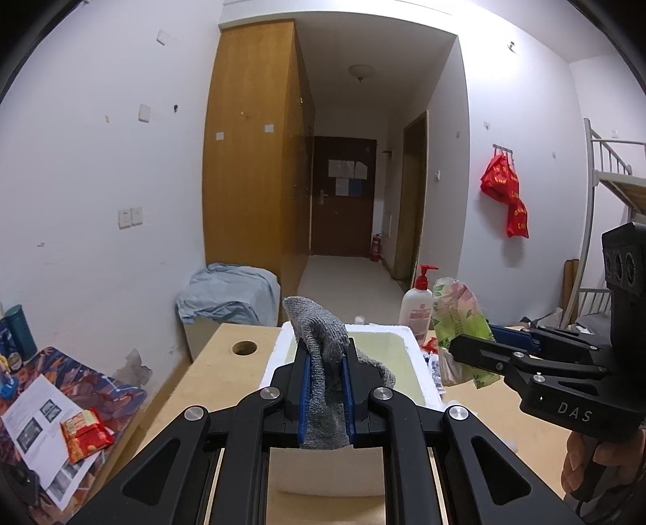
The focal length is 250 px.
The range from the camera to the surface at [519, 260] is one hundred fifty-six centimetres.
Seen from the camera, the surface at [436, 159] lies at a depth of one hundred eighty-nine centimetres.
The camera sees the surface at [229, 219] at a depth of one hundred sixty-four centimetres.
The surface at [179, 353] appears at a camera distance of one hundred thirty-six centimetres.
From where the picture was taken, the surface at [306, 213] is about three hundred forty-three centimetres away.
